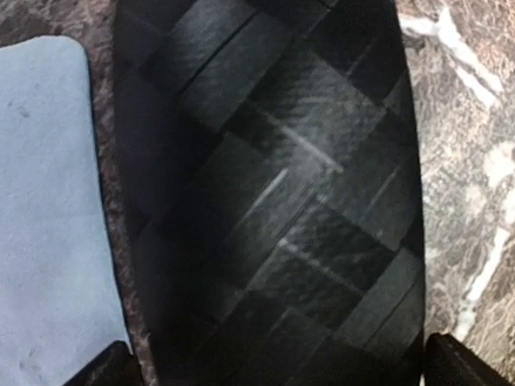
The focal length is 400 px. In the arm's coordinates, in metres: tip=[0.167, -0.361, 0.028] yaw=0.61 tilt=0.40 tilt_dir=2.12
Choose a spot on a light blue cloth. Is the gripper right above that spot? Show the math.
Light blue cloth: pixel (14, 299)
Going straight down, the gripper lands at: (283, 362)
Error right in the picture ≈ -0.087 m
Error up in the picture ≈ 0.006 m
Picture right, in the arm's axes = (cos(yaw), sin(yaw)) = (cos(0.61), sin(0.61)) = (0.820, 0.573)
Picture up, in the arm's axes = (-sin(yaw), cos(yaw)) = (-0.573, 0.820)
Move = error right × picture right + error up × picture up = -0.087 × (0.820, 0.573) + 0.006 × (-0.573, 0.820) = (-0.075, -0.045) m
New position = tip + move = (0.167, -0.361) + (-0.075, -0.045) = (0.092, -0.406) m
Distance to move = √((-0.075)² + (-0.045)²) = 0.087 m
Lined up (within 0.02 m)? 0.087 ≥ 0.02, so no
